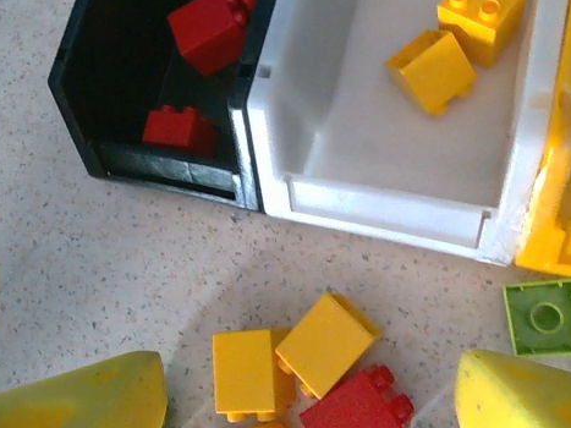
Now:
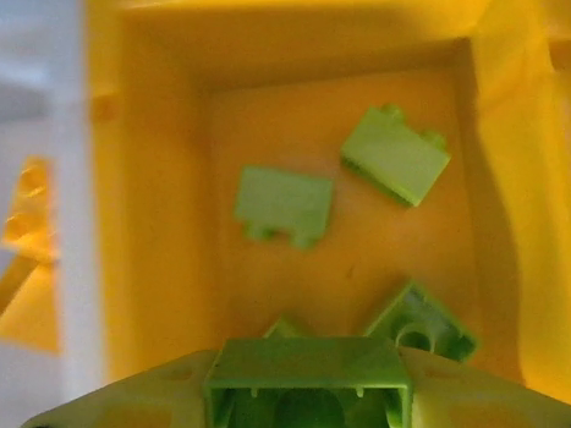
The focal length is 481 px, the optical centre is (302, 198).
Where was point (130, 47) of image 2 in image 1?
out of view
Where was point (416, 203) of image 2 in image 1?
out of view
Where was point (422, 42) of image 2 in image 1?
out of view
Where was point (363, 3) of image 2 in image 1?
out of view
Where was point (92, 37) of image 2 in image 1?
out of view
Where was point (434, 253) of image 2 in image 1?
out of view
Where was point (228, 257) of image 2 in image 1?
out of view
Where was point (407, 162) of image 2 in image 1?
out of view
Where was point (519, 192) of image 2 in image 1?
out of view
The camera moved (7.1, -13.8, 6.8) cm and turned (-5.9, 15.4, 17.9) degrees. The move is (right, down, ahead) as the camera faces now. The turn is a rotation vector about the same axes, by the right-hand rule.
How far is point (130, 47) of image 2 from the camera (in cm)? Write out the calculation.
Match in image 1: out of view, so can't triangulate
Estimated depth ≈ 12.2 cm
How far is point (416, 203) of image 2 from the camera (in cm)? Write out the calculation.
Match in image 1: out of view, so can't triangulate
Estimated depth ≈ 15.4 cm
